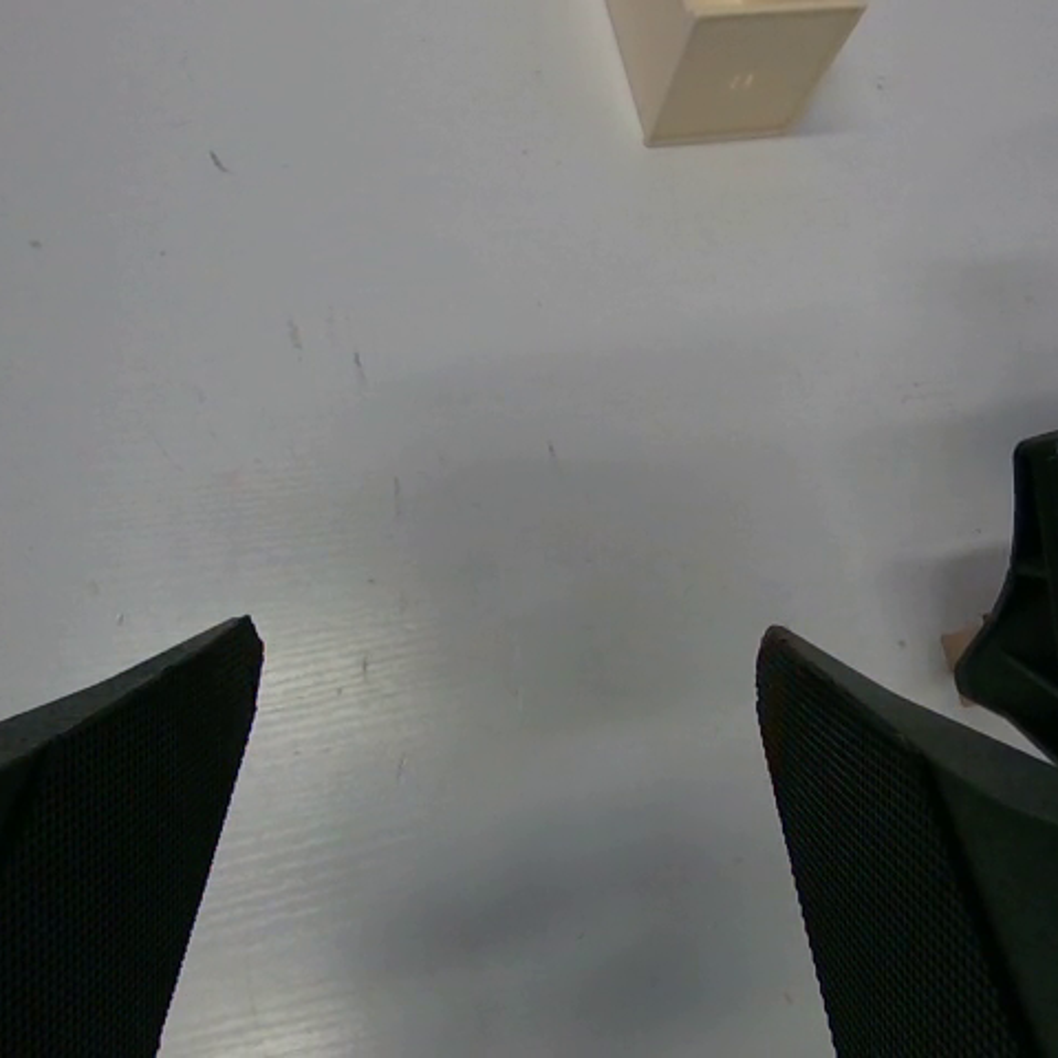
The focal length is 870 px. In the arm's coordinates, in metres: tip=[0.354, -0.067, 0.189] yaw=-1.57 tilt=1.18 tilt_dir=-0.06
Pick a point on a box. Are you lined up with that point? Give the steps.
Box: at (726, 67)
Going straight down, the gripper lands at: (459, 723)
Gap right in the image ≈ 0.098 m
Gap up in the image ≈ 0.265 m
Image right, in the arm's axes = (cos(yaw), sin(yaw)) = (cos(-1.57), sin(-1.57)) = (0.001, -1.000)
Image up, in the arm's axes = (-sin(yaw), cos(yaw)) = (1.000, 0.001)
Move = gap right × image right + gap up × image up = 0.098 × (0.001, -1.000) + 0.265 × (1.000, 0.001) = (0.265, -0.098) m
Goal = tip + move = (0.354, -0.067) + (0.265, -0.098) = (0.619, -0.165) m
Distance to move = √(0.265² + (-0.098)²) = 0.283 m
Lined up (within 0.02 m)? 0.283 ≥ 0.02, so no
